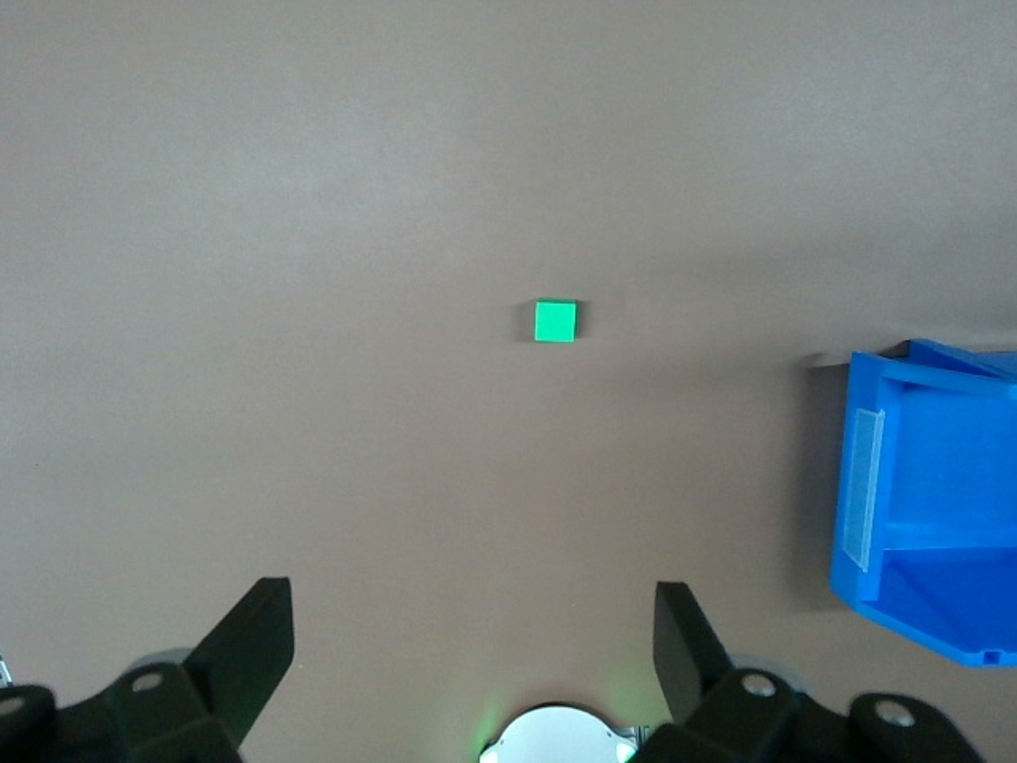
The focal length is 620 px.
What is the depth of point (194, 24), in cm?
55.3
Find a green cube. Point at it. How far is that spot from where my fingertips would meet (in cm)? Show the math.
Where the fingertips would meet: pixel (474, 621), depth ≈ 16.4 cm
Green cube: pixel (556, 313), depth ≈ 58.4 cm
Ahead = object depth - fingertip depth = 58.4 - 16.4 = 42.0 cm
Right of the fingertips ≈ 5.2 cm
Down from the fingertips ≈ -13.3 cm
Distance = sqrt(ahead^2 + right^2 + down^2) = sqrt(42.0^2 + 5.2^2 + (-13.3)^2) = 44.4 cm
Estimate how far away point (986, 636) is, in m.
0.522
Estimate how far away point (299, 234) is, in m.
0.593
